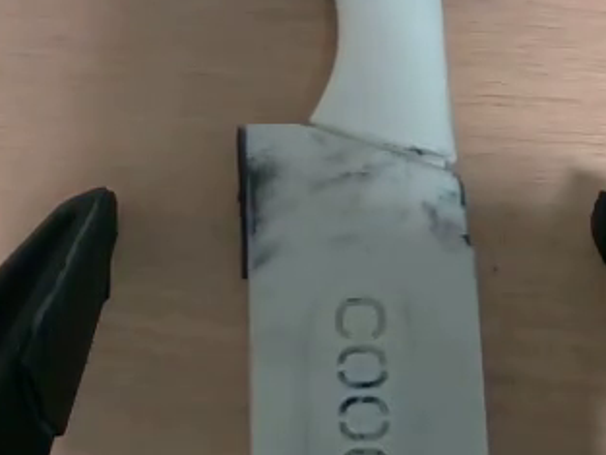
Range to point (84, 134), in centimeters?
14.5 centimeters.
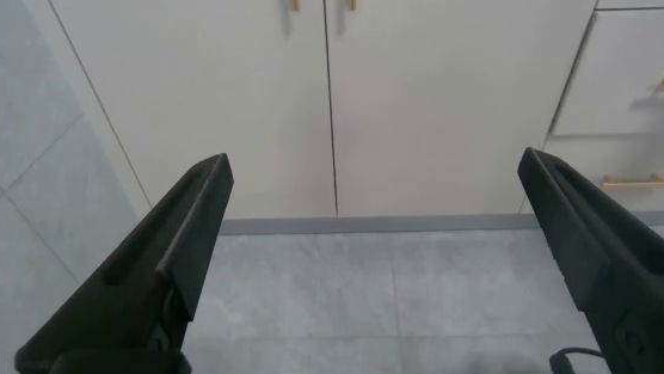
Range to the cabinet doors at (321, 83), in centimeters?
68.6 centimeters.
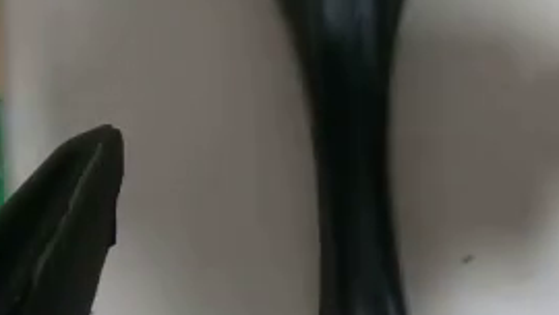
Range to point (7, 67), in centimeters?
17.0 centimeters.
